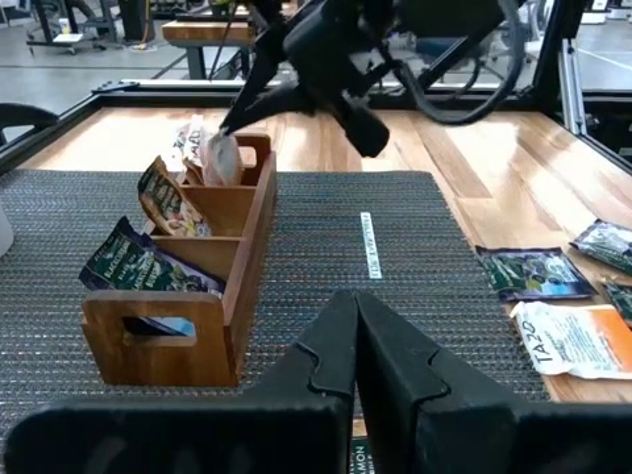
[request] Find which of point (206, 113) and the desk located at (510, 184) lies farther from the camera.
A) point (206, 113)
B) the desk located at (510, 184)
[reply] A
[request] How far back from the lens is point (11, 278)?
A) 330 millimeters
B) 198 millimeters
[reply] A
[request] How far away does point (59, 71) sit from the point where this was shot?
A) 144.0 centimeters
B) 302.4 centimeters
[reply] B
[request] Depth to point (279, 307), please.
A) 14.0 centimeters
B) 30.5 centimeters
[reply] B
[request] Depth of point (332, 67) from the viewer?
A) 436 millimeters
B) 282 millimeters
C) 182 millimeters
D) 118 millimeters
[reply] B
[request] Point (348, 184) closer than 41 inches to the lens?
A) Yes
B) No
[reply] A
